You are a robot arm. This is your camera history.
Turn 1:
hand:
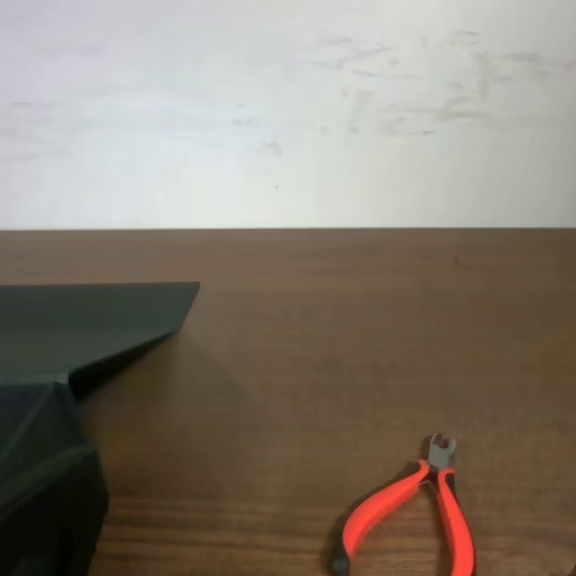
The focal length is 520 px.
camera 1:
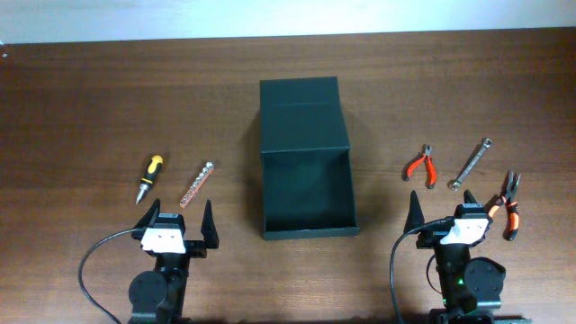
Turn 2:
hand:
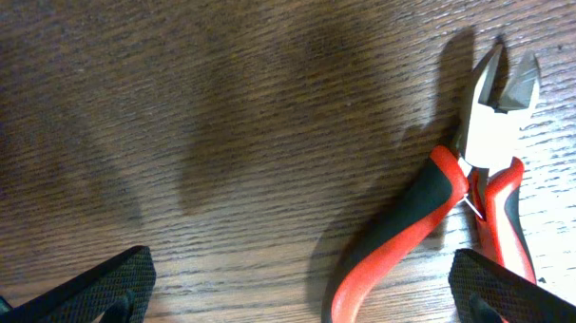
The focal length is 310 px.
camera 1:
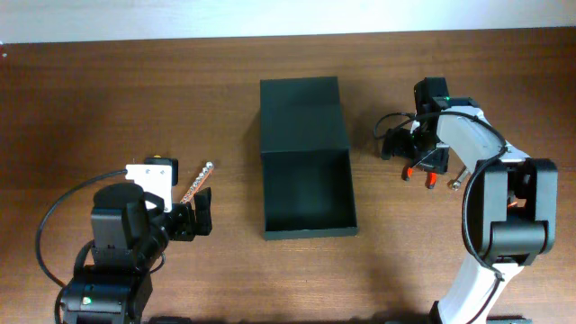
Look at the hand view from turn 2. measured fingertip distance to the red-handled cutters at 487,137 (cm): 6
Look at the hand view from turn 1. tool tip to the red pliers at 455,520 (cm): 20
